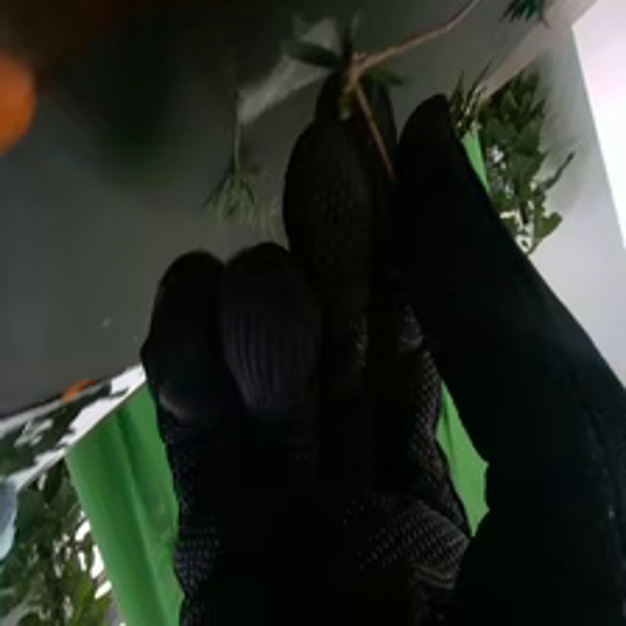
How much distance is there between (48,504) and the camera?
231.8 cm

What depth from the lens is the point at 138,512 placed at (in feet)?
4.465

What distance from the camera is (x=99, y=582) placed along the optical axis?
8.405 ft

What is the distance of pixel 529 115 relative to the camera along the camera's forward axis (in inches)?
102.96

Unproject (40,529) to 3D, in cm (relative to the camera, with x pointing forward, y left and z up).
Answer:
(227.5, 200.0, -89.3)

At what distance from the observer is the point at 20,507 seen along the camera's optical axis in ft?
7.476

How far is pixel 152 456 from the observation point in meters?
1.378

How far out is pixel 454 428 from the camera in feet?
4.823

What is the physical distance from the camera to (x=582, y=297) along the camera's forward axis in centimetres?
266.6

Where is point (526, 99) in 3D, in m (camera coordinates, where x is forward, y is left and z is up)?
(2.626, -1.768, 1.001)

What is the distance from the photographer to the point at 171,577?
4.495ft

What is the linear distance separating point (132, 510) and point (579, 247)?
3.343m

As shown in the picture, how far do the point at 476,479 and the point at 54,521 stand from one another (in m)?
2.847

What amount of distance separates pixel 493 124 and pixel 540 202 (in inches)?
22.82

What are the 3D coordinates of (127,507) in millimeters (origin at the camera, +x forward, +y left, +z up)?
(1354, 816, -477)

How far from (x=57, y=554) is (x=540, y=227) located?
170.03 inches
